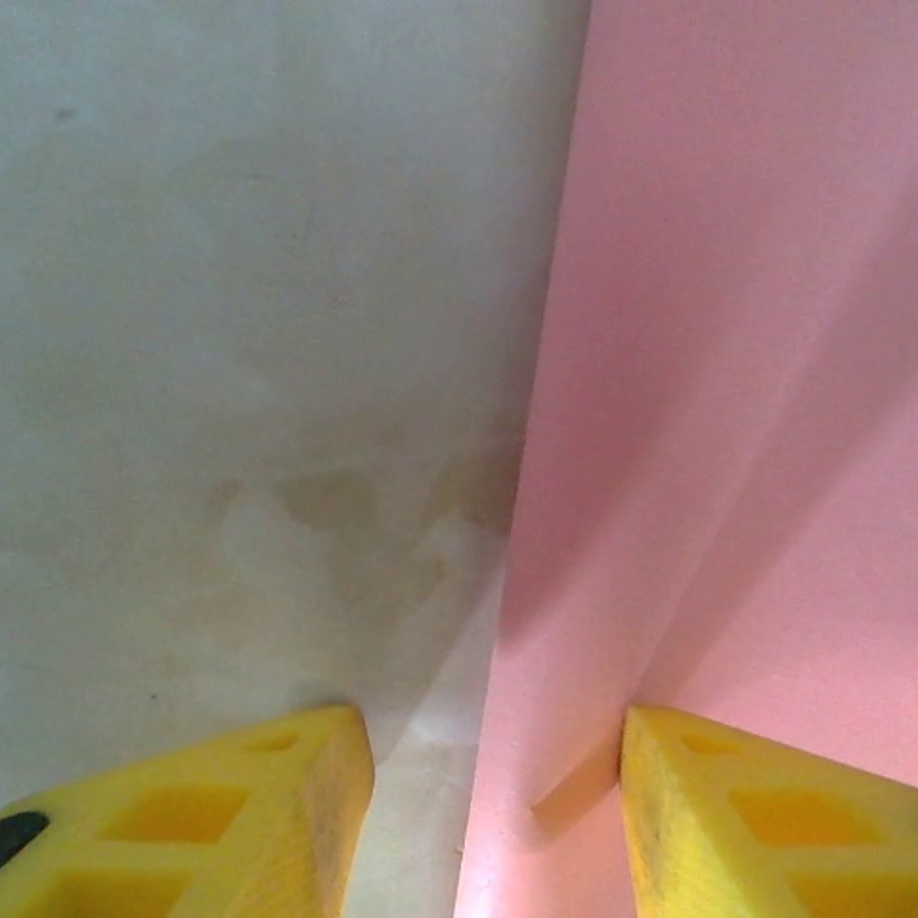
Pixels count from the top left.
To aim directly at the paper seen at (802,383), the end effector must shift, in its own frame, up.
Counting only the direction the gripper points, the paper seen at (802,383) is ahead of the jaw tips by 0.019 m.
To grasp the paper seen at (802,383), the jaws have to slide right.
